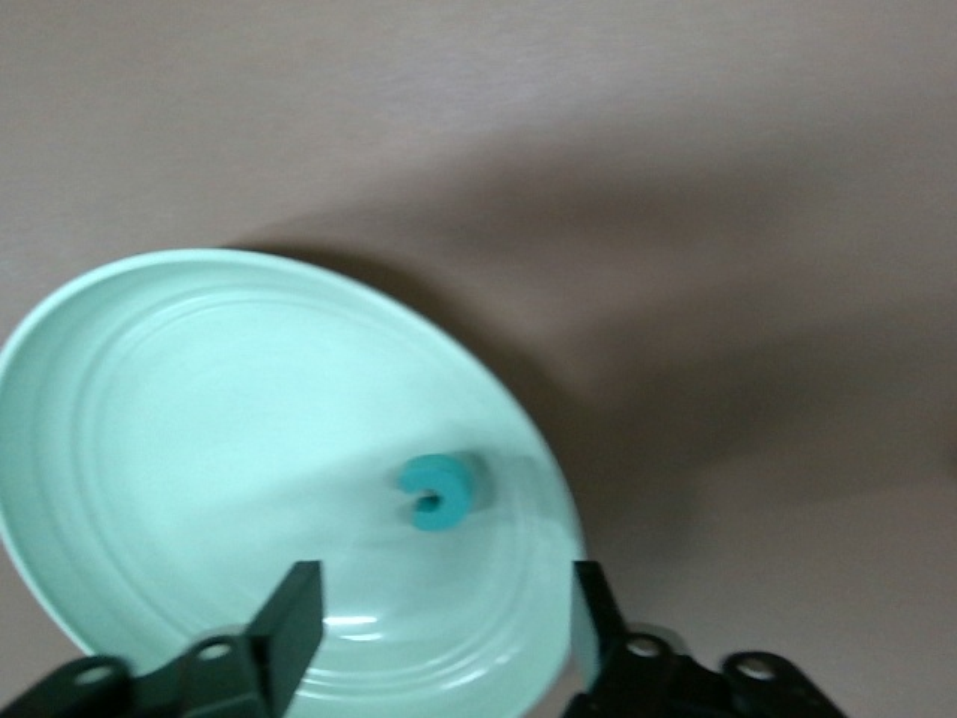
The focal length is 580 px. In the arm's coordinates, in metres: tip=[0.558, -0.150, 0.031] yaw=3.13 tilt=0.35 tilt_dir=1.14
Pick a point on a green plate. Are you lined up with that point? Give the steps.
Green plate: at (217, 412)
Spot straight below the gripper: (464, 517)
Offset right in the picture ≈ -0.082 m
Offset up in the picture ≈ 0.033 m
Picture right, in the arm's axes = (cos(yaw), sin(yaw)) = (cos(3.13), sin(3.13)) = (-1.000, 0.012)
Picture up, in the arm's axes = (-sin(yaw), cos(yaw)) = (-0.012, -1.000)
Move = offset right * picture right + offset up * picture up = -0.082 * (-1.000, 0.012) + 0.033 * (-0.012, -1.000) = (0.082, -0.034) m
Goal = tip + move = (0.558, -0.150) + (0.082, -0.034) = (0.640, -0.184) m
Distance to move = sqrt(0.082^2 + (-0.034)^2) = 0.089 m
Lined up (within 0.02 m)? 0.089 >= 0.02, so no
